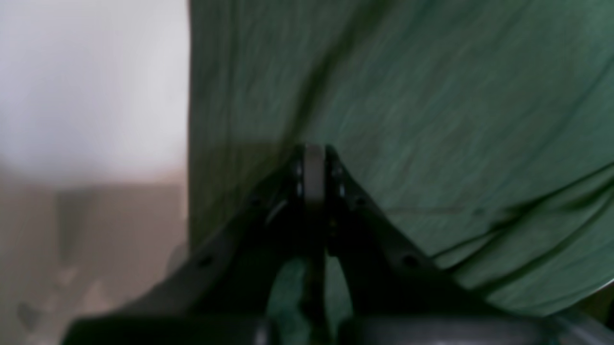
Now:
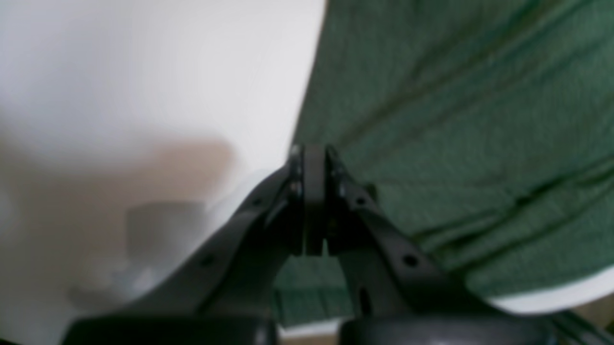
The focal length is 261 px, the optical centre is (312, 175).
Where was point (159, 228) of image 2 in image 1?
[33, 277]
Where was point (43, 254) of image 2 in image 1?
out of view
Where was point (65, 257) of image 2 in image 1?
out of view
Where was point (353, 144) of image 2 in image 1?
[322, 137]
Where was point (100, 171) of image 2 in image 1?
out of view
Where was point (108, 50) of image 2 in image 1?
out of view
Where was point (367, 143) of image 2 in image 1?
[340, 136]
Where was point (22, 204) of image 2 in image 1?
out of view
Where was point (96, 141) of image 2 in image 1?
out of view
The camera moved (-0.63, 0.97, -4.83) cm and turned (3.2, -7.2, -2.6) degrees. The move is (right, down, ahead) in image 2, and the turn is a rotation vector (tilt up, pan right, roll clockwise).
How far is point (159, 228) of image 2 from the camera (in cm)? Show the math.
Match in image 1: (33, 277)
Lens distortion: too large to triangulate
Depth by eye ≈ 16.6 cm
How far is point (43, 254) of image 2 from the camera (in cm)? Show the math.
Match in image 1: out of view, so can't triangulate
Depth by eye ≈ 16.4 cm
